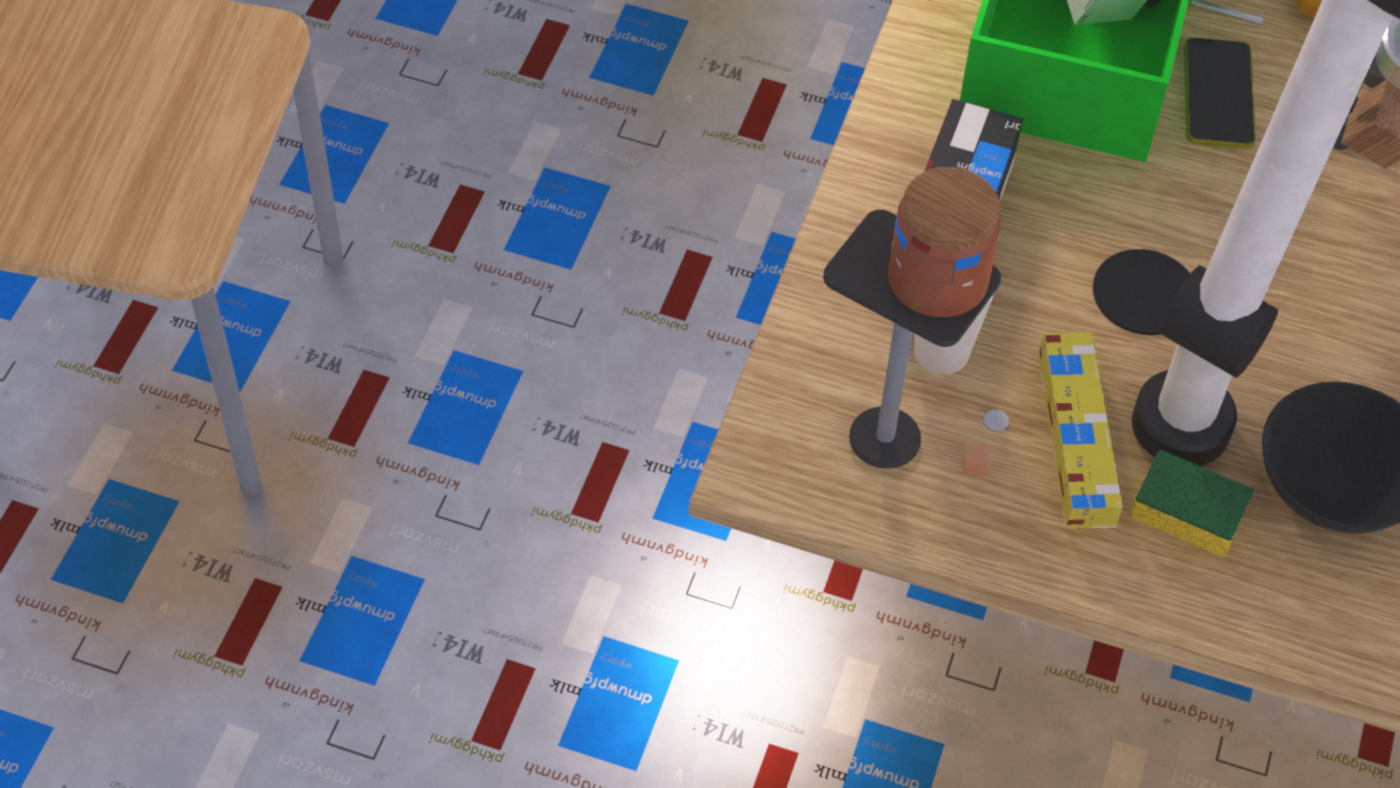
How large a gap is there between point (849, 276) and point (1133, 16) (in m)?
0.628

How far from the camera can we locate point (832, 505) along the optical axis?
213.9 centimetres

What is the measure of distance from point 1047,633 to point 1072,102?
2.679 ft

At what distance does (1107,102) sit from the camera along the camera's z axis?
2328mm

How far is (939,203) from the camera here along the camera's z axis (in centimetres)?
187.8

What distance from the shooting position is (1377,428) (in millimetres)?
2171

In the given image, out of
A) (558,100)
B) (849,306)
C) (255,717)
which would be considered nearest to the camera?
(849,306)

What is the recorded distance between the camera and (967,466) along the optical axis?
2151 mm

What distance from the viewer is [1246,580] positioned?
2106mm

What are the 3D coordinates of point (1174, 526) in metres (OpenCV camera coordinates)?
(0.433, 0.121, 2.116)

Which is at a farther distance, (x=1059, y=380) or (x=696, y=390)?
(x=696, y=390)

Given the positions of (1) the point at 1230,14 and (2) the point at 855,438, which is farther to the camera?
(1) the point at 1230,14

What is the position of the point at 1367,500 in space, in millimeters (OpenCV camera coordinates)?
(620, 99, 2152)

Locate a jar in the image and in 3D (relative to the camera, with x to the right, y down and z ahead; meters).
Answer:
(944,242), at (0.196, -0.122, 1.860)

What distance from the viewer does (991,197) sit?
1883mm

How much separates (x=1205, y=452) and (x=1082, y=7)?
1.680ft

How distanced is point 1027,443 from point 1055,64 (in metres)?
0.397

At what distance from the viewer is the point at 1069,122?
7.764ft
